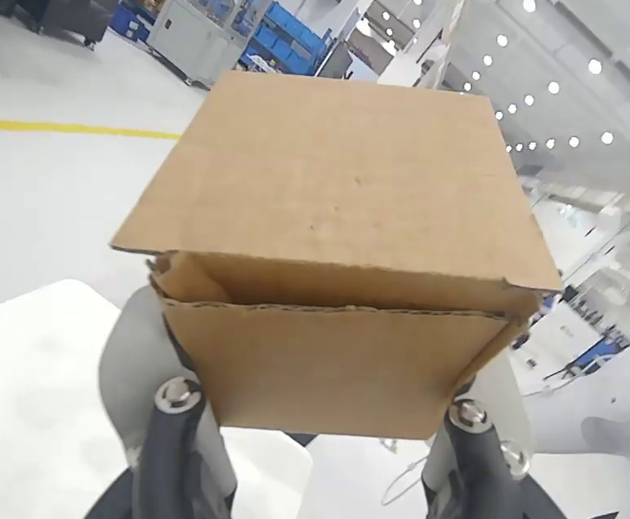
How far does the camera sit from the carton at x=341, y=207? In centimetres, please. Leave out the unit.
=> 8.5
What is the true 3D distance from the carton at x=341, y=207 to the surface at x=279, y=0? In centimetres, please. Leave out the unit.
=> 825.9
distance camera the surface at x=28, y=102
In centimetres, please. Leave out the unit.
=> 260.5
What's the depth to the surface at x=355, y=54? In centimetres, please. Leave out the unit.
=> 861.5
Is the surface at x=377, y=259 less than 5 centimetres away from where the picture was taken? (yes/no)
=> No
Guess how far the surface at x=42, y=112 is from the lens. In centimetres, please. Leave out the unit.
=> 262.3
